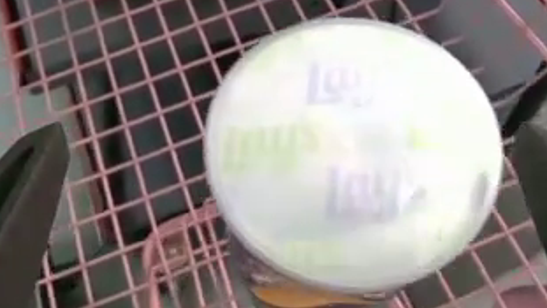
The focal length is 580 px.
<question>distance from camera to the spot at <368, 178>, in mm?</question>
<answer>135mm.</answer>
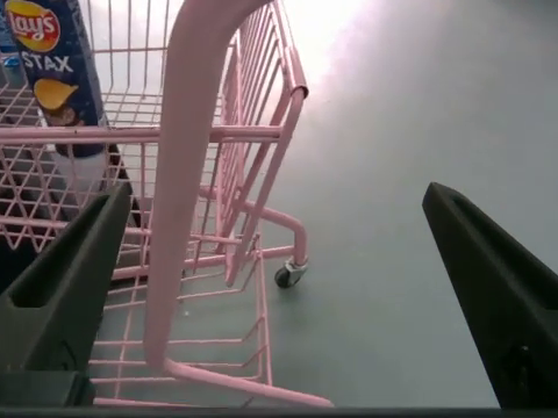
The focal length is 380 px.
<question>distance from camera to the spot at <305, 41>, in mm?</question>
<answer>1980mm.</answer>
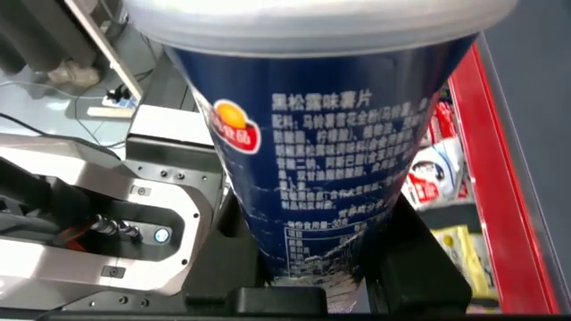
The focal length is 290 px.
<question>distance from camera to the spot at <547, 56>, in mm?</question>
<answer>322mm.</answer>
